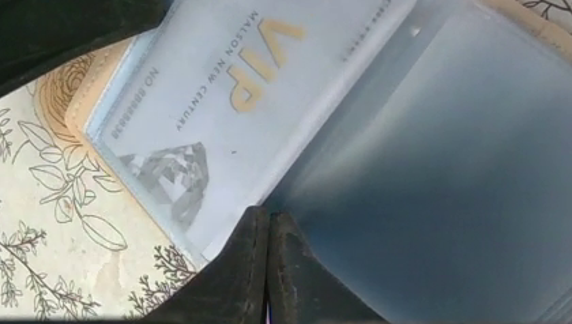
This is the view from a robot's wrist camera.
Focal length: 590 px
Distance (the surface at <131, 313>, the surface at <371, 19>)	0.115 meters
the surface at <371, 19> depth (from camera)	0.135 meters
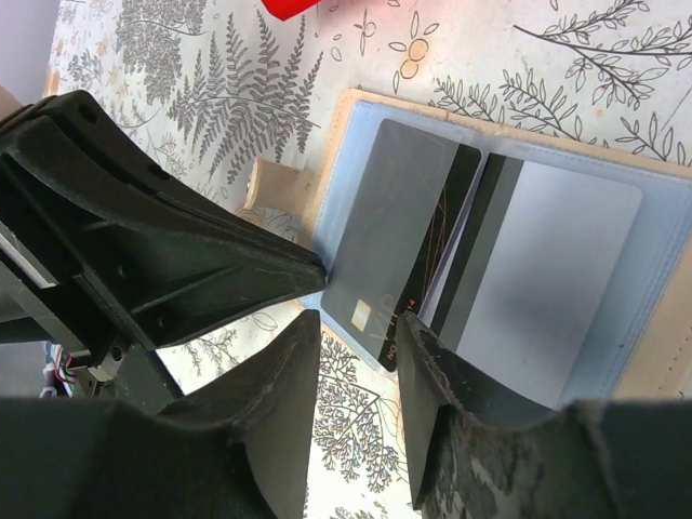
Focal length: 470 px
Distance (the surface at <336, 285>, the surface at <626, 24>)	0.138 meters
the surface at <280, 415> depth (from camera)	0.079 meters
